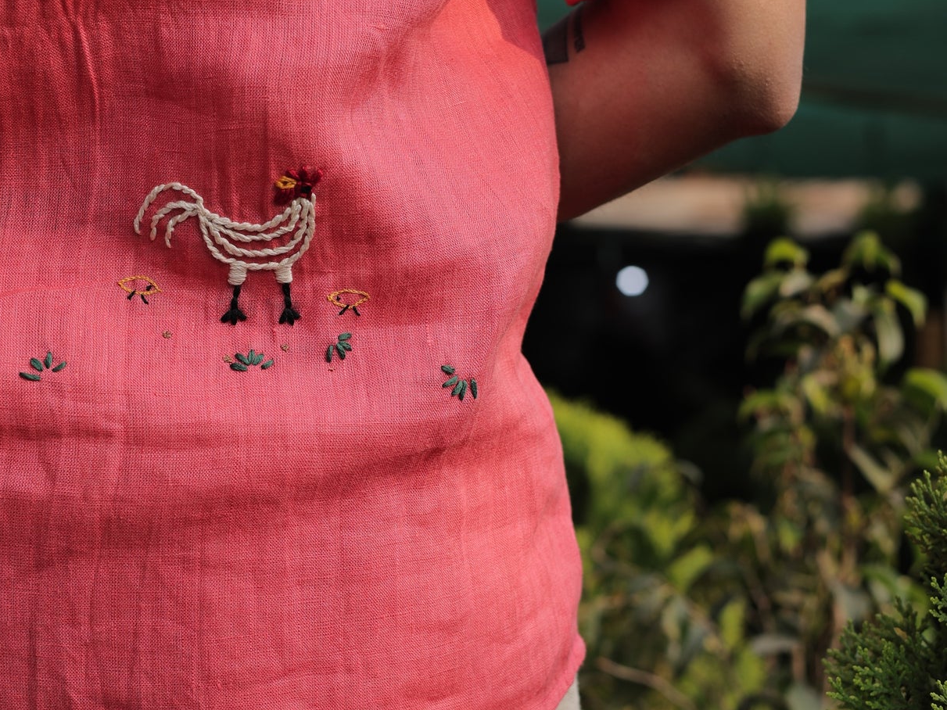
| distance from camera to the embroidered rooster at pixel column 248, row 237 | 77.2 cm. |
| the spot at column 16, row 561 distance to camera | 75.5 cm. |
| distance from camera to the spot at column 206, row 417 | 75.1 cm. |
